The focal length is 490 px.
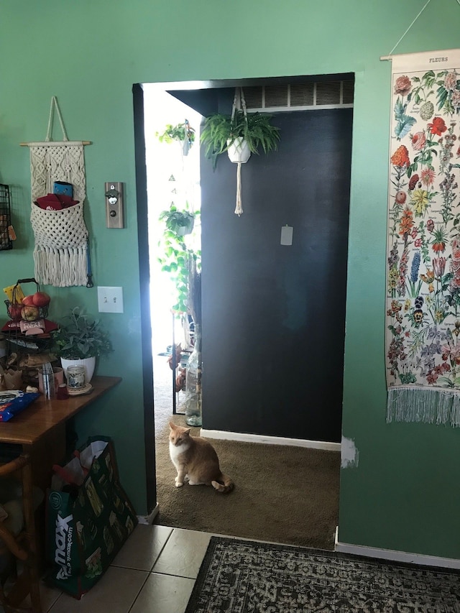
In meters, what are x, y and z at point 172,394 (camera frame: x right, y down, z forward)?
(-0.45, 0.70, 3.90)

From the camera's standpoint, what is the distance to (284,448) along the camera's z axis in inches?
126

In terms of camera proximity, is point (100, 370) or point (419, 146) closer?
point (419, 146)

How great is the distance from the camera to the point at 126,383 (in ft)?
7.65

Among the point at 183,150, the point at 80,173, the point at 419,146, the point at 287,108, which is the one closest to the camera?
the point at 419,146

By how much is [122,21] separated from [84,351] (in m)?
1.40

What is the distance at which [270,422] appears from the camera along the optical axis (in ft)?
10.7

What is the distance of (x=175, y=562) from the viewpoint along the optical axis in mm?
2152

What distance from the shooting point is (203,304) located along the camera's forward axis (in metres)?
3.27

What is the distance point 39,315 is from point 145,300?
471mm

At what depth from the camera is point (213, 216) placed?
124 inches

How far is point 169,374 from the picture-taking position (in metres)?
4.68

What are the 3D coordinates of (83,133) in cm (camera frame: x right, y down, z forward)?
(-65, -76, 218)

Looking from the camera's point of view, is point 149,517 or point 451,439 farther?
point 149,517

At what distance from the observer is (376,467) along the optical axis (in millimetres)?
2115

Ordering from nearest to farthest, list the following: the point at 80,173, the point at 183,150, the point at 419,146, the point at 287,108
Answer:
the point at 419,146
the point at 80,173
the point at 287,108
the point at 183,150

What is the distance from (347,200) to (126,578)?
2259mm

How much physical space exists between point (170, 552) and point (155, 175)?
3252 millimetres

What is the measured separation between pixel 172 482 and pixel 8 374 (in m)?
1.20

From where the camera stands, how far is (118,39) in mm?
2074

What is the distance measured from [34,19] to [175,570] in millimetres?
2437

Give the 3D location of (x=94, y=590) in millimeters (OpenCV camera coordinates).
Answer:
(-545, 1142, 1987)

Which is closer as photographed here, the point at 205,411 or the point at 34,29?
the point at 34,29
